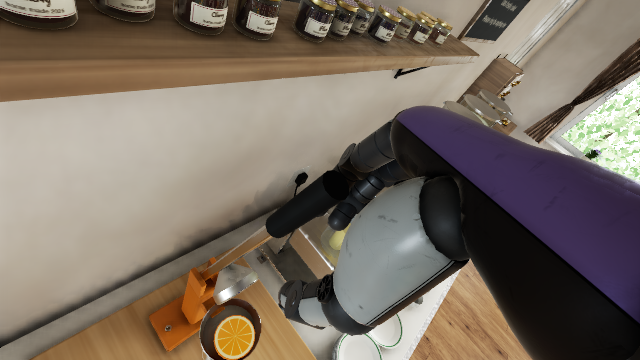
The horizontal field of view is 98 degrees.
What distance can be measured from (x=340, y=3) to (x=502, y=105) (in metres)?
1.337

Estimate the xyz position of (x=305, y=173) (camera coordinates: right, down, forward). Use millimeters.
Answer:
(-49, -22, 947)

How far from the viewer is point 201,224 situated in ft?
2.424

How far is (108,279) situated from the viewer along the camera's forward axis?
2.079 ft

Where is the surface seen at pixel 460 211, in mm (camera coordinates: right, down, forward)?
(57, 13, 114)

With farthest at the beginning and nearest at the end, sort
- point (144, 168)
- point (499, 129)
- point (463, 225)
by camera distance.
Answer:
point (499, 129) > point (144, 168) > point (463, 225)

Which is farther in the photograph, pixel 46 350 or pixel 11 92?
pixel 46 350

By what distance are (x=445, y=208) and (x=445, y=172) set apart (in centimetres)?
2.0

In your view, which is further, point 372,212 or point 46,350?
point 46,350

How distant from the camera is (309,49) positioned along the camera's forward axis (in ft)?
1.053

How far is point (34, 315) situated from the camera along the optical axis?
0.551 metres

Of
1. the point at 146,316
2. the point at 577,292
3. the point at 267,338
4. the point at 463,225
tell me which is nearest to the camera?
the point at 577,292

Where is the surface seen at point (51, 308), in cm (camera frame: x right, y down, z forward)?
(-54.4, 26.1, 57.1)

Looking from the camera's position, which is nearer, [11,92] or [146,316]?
[11,92]

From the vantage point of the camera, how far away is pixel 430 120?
0.531ft

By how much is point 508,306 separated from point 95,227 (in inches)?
23.49

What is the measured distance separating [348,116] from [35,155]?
27.49 inches

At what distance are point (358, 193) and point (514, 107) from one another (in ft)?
12.025

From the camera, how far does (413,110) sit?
188 mm

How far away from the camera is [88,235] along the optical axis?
19.16 inches

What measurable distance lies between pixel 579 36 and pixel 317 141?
3308 mm

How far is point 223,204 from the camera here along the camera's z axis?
0.738 m

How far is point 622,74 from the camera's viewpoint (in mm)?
2531
